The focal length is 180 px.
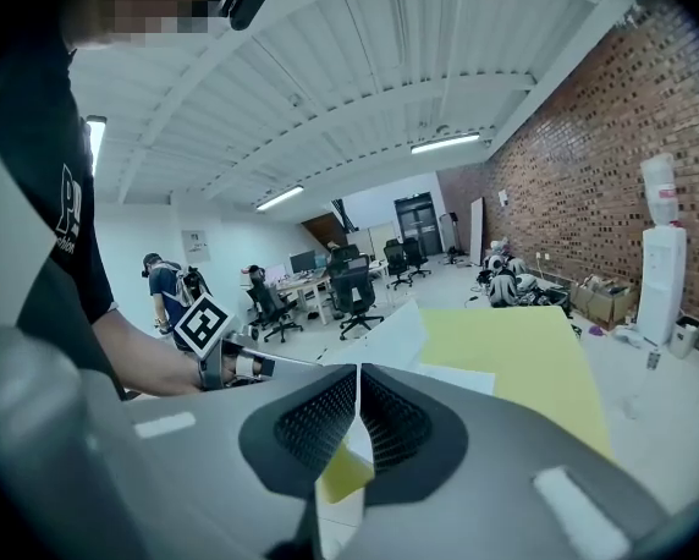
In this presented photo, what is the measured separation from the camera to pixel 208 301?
205 millimetres

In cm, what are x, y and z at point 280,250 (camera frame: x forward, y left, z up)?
(493.4, 190.9, 81.9)

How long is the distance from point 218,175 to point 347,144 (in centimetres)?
231.8

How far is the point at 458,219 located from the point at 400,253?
10.210ft

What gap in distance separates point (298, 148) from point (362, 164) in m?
1.43

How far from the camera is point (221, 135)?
1.73m

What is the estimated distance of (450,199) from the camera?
533.5 cm

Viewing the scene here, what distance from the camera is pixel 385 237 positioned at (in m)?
5.58

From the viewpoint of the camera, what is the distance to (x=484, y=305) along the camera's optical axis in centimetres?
210.4

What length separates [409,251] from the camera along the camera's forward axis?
4690 mm

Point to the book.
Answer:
[400,333]

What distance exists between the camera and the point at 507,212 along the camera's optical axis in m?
2.87

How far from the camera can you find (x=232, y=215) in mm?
3665

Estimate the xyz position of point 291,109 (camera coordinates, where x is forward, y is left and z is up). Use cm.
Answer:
(170.3, 72.8, 203.8)

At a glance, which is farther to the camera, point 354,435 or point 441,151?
point 441,151

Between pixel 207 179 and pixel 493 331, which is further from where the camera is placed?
pixel 207 179

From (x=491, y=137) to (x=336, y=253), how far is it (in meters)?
3.91

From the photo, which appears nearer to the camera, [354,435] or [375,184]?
[354,435]
